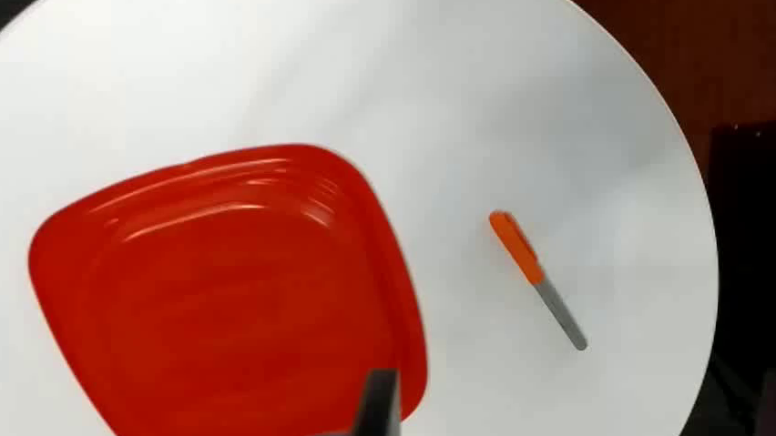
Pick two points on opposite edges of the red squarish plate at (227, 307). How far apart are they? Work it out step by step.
Real size ≈ 25.3 cm
Edge pixels: (74, 374), (398, 245)
Size in pixels = √((398 - 74)² + (374 - 245)²) = 349 px
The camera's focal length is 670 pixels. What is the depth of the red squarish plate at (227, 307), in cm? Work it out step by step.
Distance = focal length × real size / size in pixels = 670 × 25.3 / 349 = 48.6 cm
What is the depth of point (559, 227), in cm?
49.9
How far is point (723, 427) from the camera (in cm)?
149.3
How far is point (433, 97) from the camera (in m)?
0.446
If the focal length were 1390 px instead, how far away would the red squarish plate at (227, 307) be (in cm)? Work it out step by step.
Distance = focal length × real size / size in pixels = 1390 × 25.3 / 349 = 100.8 cm
